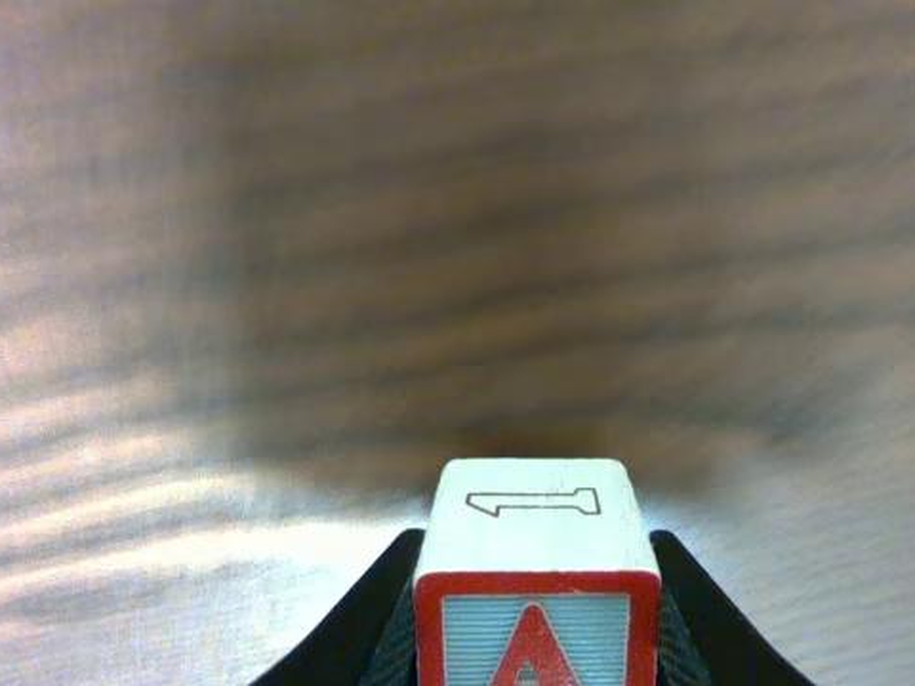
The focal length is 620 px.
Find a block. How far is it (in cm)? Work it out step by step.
Position in the image: (538, 570)
Edges: (416, 572), (658, 572)
Apparent size = 658 - 416 = 242 px
True size ~ 2.9 cm
Depth = focal length * true size / apparent size = 620 * 2.9 / 242 = 7.4 cm
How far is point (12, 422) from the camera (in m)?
0.10
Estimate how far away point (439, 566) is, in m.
0.07
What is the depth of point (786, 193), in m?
0.10
